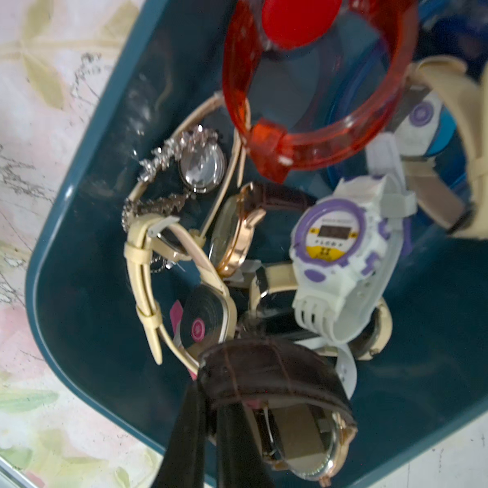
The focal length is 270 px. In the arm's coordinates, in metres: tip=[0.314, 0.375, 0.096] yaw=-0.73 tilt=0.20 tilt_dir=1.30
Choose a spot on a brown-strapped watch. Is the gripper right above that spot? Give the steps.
Brown-strapped watch: pixel (271, 372)
Going straight down, the gripper lands at: (214, 336)
Error right in the image ≈ 0.020 m
Error up in the image ≈ 0.014 m (measured in the arm's xy plane; from this camera angle, the point appears below the landing spot)
Image right, in the arm's axes = (cos(yaw), sin(yaw)) = (cos(-0.73), sin(-0.73)) = (0.745, -0.667)
Image up, in the arm's axes = (-sin(yaw), cos(yaw)) = (0.667, 0.745)
Move = error right · image right + error up · image up = 0.020 · (0.745, -0.667) + 0.014 · (0.667, 0.745) = (0.024, -0.003) m
New position = tip + move = (0.314, 0.375) + (0.024, -0.003) = (0.338, 0.372) m
Length of the move = √(0.024² + (-0.003)²) = 0.024 m
Lined up (within 0.02 m)? 0.024 ≥ 0.02, so no
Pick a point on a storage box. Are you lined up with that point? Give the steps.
Storage box: pixel (81, 253)
Going straight down, the gripper lands at: (214, 336)
Error right in the image ≈ -0.063 m
Error up in the image ≈ 0.034 m
Image right, in the arm's axes = (cos(yaw), sin(yaw)) = (cos(-0.73), sin(-0.73)) = (0.745, -0.667)
Image up, in the arm's axes = (-sin(yaw), cos(yaw)) = (0.667, 0.745)
Move = error right · image right + error up · image up = -0.063 · (0.745, -0.667) + 0.034 · (0.667, 0.745) = (-0.024, 0.067) m
New position = tip + move = (0.314, 0.375) + (-0.024, 0.067) = (0.290, 0.442) m
Length of the move = √((-0.024)² + 0.067²) = 0.071 m
Lined up (within 0.02 m)? 0.071 ≥ 0.02, so no
